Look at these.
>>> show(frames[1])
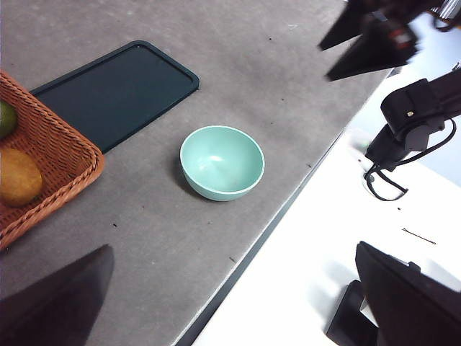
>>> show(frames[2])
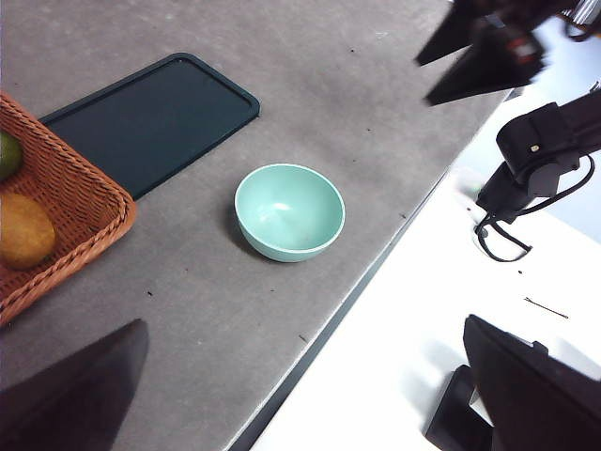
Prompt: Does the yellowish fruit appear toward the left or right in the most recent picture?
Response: left

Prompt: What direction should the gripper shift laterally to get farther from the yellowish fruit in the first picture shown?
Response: right

